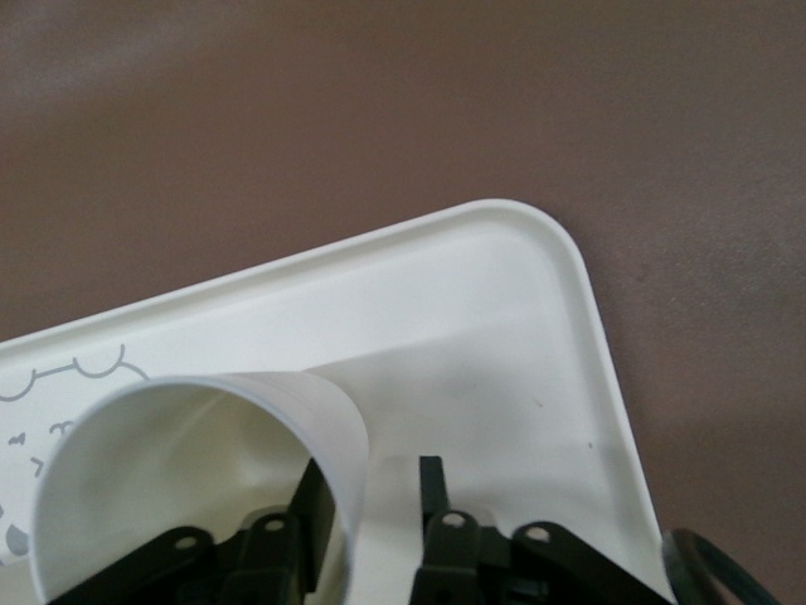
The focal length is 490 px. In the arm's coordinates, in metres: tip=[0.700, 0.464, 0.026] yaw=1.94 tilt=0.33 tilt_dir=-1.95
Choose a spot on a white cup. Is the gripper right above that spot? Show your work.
White cup: pixel (185, 450)
Going straight down, the gripper lands at: (373, 482)
Error right in the image ≈ -0.066 m
Error up in the image ≈ 0.010 m
Image right, in the arm's axes = (cos(yaw), sin(yaw)) = (cos(1.94), sin(1.94)) = (-0.361, 0.933)
Image up, in the arm's axes = (-sin(yaw), cos(yaw)) = (-0.933, -0.361)
Move = error right × image right + error up × image up = -0.066 × (-0.361, 0.933) + 0.010 × (-0.933, -0.361) = (0.014, -0.065) m
Goal = tip + move = (0.700, 0.464) + (0.014, -0.065) = (0.714, 0.399) m
Distance to move = √(0.014² + (-0.065)²) = 0.066 m
Lined up (within 0.02 m)? 0.066 ≥ 0.02, so no
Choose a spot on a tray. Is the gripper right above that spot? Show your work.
Tray: pixel (451, 320)
Going straight down, the gripper lands at: (373, 482)
Error right in the image ≈ 0.024 m
Error up in the image ≈ 0.056 m
Image right, in the arm's axes = (cos(yaw), sin(yaw)) = (cos(1.94), sin(1.94)) = (-0.361, 0.933)
Image up, in the arm's axes = (-sin(yaw), cos(yaw)) = (-0.933, -0.361)
Move = error right × image right + error up × image up = 0.024 × (-0.361, 0.933) + 0.056 × (-0.933, -0.361) = (-0.061, 0.002) m
Goal = tip + move = (0.700, 0.464) + (-0.061, 0.002) = (0.639, 0.466) m
Distance to move = √((-0.061)² + 0.002²) = 0.061 m
Lined up (within 0.02 m)? 0.061 ≥ 0.02, so no
